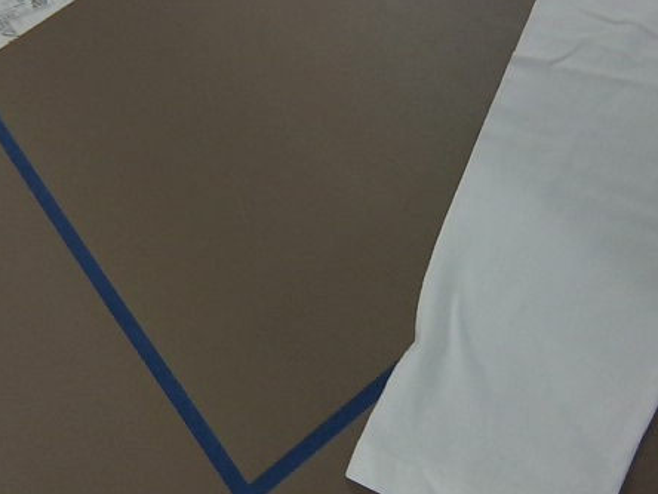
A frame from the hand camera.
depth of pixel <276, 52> 497mm, roughly.
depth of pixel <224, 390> 404mm, roughly.
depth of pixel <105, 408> 407mm, roughly.
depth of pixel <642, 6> 476mm, roughly.
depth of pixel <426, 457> 376mm, roughly.
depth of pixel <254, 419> 395mm, roughly.
